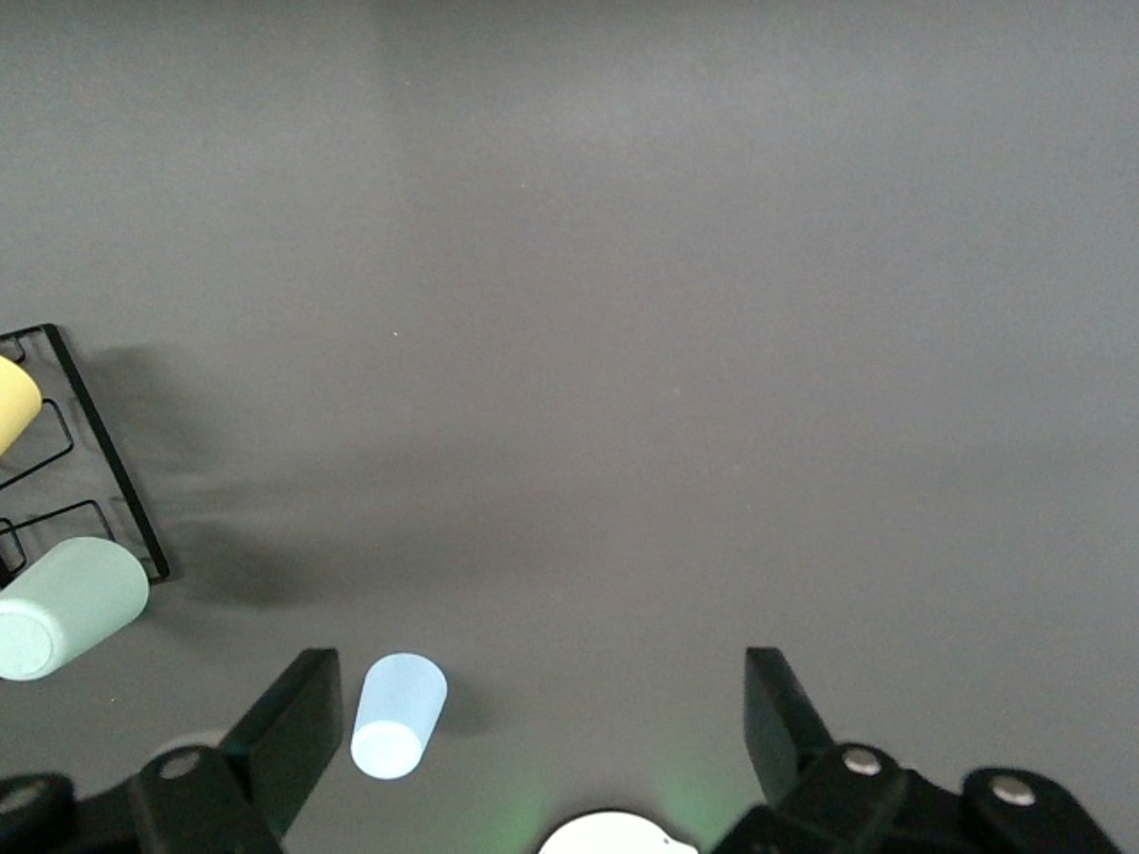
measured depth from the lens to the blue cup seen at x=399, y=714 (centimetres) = 55.7
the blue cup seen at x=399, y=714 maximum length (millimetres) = 108
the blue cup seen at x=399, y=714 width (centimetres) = 6.8
